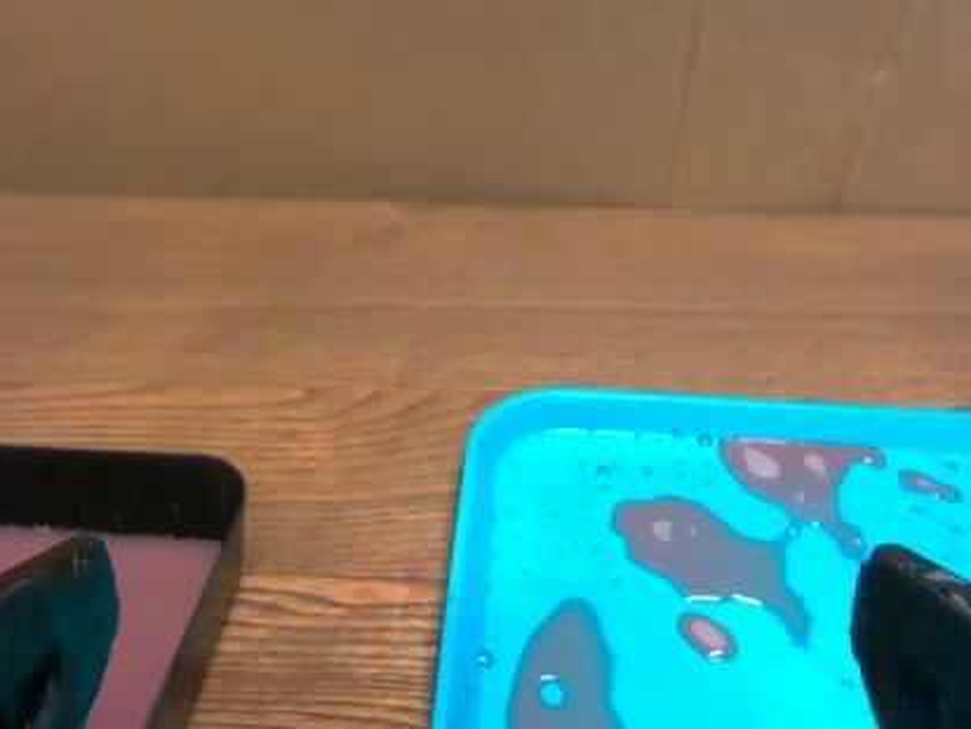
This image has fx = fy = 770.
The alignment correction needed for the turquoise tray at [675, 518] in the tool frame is 81 mm to the right and 153 mm down.
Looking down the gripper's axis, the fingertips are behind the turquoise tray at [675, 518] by 183 mm.
